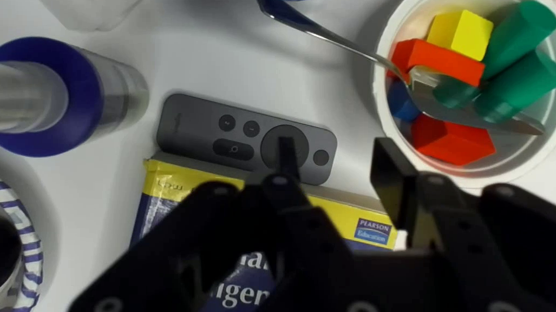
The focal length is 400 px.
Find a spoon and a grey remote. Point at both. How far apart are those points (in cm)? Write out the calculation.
Spoon: pixel (423, 78), depth ≈ 30.3 cm
Grey remote: pixel (221, 134), depth ≈ 31.0 cm
Gap in the image plane ≈ 16.0 cm
Depth gap = 31.0 - 30.3 = 0.7 cm
Distance = √(gap in the image plane² + depth gap²) = √(16.0² + 0.7²) = 16.0 cm
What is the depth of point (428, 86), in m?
0.310
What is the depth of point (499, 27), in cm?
28.9
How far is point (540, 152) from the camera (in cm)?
28.5
